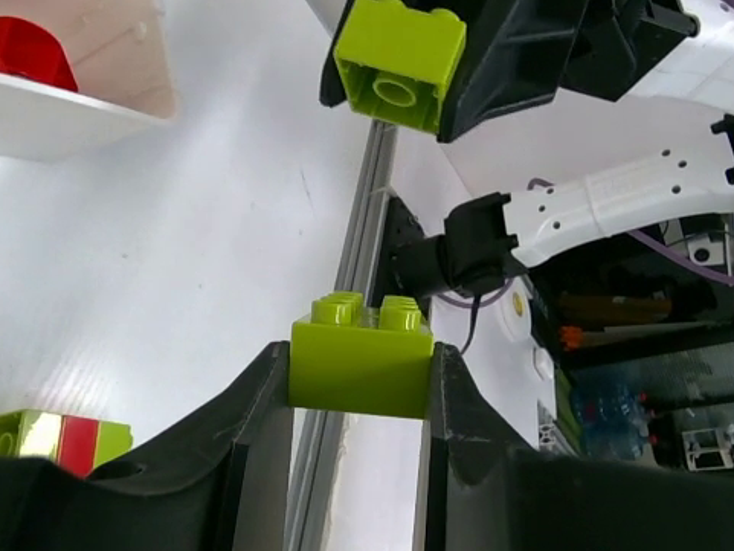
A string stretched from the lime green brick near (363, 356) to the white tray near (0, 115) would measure 22.7 cm.
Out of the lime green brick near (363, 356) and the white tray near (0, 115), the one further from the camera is the white tray.
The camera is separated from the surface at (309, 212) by 56.5 cm.
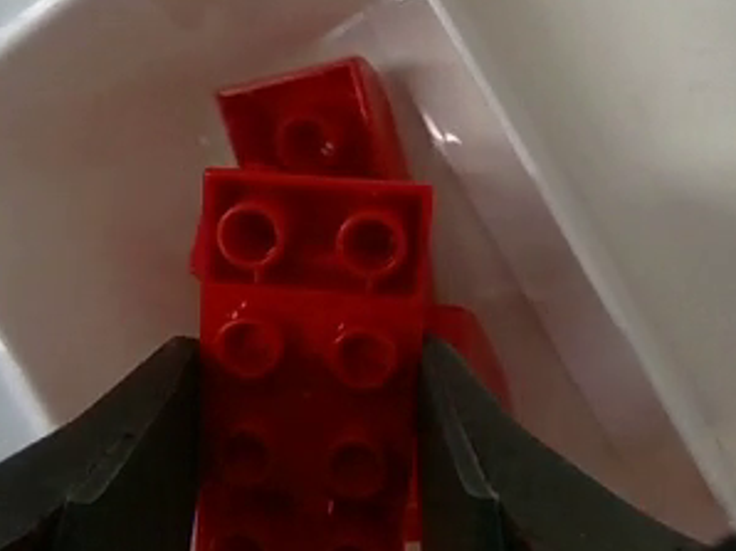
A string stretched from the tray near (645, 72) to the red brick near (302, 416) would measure 11.7 cm.
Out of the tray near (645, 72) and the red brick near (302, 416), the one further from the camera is the tray.
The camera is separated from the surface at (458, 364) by 13.1 cm.
